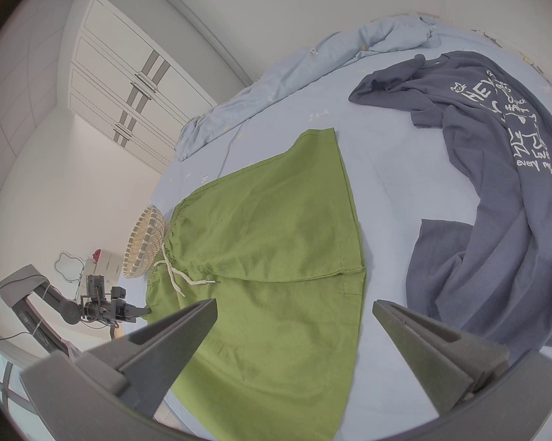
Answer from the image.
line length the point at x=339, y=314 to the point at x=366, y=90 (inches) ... 15.4
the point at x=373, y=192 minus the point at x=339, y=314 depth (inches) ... 1.6
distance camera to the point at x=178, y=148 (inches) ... 38.3
